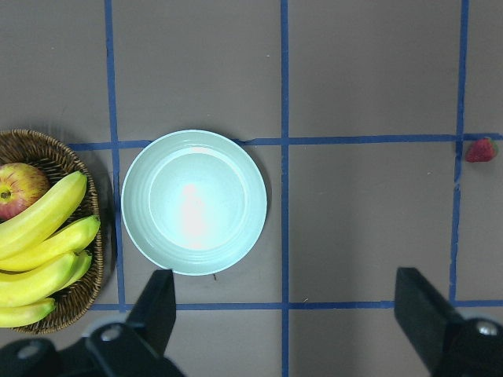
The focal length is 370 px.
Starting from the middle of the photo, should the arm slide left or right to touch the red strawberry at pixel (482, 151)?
Right.
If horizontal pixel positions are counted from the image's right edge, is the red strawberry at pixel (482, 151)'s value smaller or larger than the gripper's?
Smaller.
